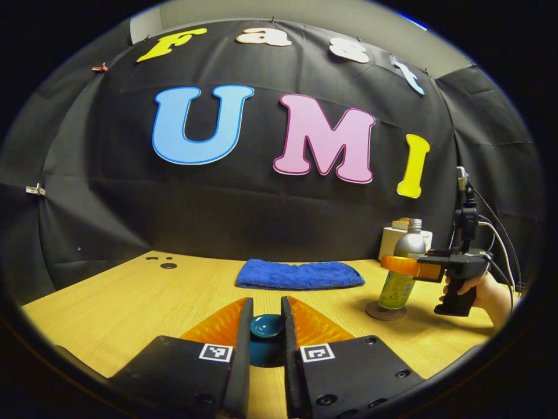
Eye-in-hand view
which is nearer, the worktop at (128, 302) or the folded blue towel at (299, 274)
worktop
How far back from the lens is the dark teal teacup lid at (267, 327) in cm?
9.5
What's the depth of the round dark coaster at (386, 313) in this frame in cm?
26.6
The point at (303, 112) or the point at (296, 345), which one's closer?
point at (296, 345)
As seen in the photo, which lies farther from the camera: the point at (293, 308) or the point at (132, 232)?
point at (132, 232)
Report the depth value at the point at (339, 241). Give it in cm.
63.9
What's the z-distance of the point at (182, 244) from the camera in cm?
56.1
